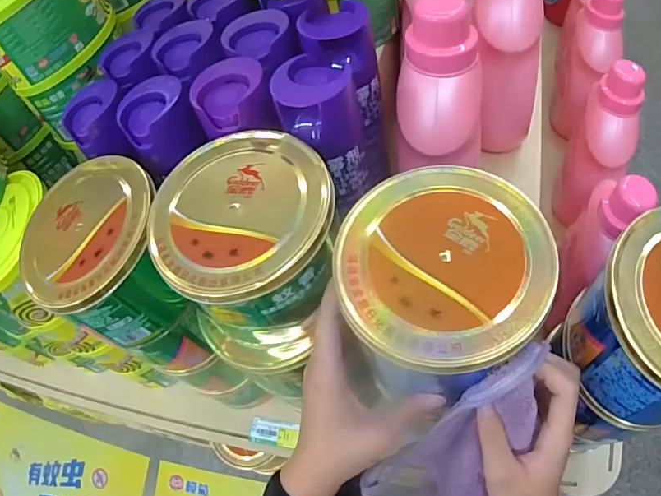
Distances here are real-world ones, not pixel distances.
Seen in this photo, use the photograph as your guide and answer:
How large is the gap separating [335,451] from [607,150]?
1.649 ft

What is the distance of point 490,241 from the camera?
30.2 centimetres

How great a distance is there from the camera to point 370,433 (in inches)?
13.09

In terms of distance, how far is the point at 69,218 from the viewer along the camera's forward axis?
38.9cm

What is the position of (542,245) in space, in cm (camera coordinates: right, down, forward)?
(13.0, -0.4, 29.3)

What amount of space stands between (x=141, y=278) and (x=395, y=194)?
0.790 ft

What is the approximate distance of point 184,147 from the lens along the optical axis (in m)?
0.405

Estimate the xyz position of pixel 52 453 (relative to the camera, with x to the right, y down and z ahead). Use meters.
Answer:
(-1.037, 0.678, 1.515)

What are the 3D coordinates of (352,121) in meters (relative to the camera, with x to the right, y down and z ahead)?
(0.015, -0.102, 0.401)

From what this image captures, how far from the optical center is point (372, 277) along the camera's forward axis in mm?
306

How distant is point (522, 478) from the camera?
0.965 feet

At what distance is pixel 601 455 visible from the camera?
584mm

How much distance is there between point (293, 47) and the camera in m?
0.411

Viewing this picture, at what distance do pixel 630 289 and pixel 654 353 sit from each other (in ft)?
0.142

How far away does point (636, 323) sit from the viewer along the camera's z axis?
10.28 inches
